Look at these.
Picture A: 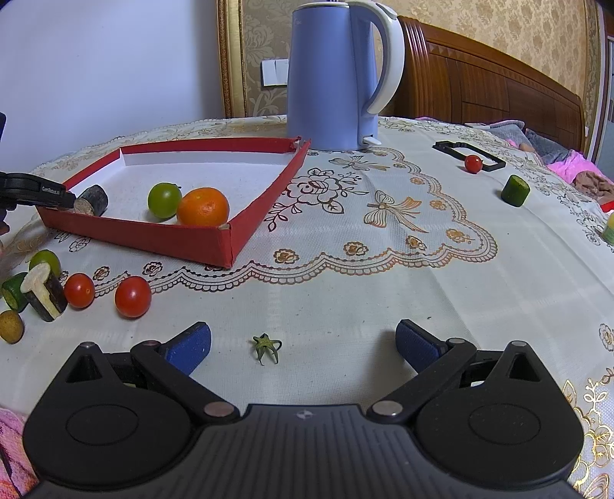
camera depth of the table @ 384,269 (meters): 0.196
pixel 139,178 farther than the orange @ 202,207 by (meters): 0.132
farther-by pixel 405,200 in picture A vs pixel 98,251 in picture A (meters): 0.057
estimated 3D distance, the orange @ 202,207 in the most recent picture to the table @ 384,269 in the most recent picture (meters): 0.142
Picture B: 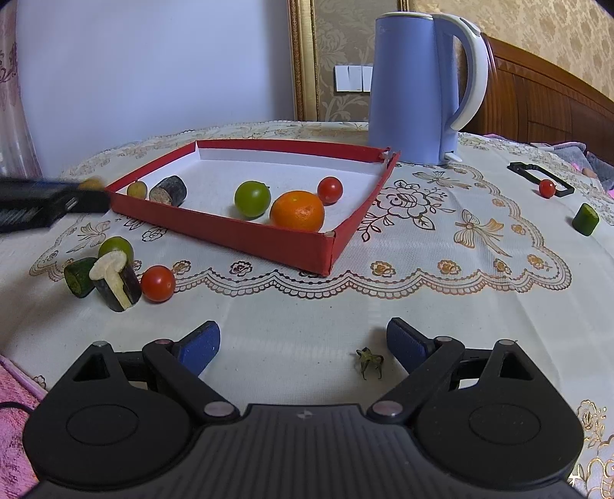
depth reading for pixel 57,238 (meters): 0.283
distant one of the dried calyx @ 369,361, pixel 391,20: pixel 391,20
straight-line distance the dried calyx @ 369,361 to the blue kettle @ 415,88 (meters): 0.352
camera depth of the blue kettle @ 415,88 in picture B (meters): 0.320
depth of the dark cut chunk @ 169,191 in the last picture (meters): 0.273
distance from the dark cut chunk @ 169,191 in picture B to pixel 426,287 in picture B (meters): 0.258
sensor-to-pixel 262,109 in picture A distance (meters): 0.844
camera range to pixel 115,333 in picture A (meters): 0.152
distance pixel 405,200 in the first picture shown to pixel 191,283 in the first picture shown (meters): 0.214
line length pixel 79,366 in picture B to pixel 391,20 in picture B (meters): 0.460
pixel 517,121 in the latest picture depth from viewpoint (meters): 0.785
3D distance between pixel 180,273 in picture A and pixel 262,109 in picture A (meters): 0.810
